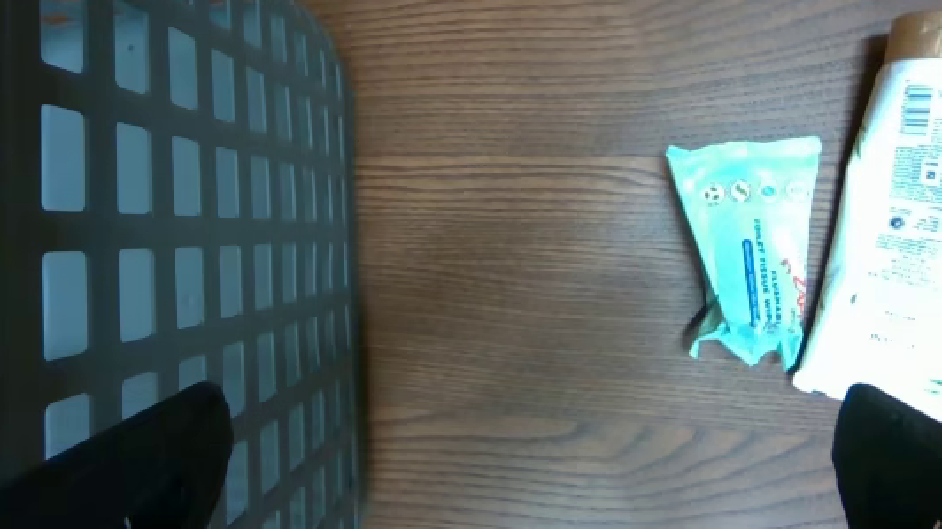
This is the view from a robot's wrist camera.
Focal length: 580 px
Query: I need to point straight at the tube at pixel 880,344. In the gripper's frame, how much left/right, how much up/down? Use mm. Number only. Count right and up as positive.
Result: [192, -126]
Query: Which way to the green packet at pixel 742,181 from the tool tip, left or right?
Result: right
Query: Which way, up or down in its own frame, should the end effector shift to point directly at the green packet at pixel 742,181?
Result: down
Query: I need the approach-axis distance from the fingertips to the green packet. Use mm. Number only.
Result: 220
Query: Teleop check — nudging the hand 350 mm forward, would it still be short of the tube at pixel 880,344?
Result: No.
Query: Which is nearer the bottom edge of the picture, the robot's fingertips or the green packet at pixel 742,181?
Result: The robot's fingertips.
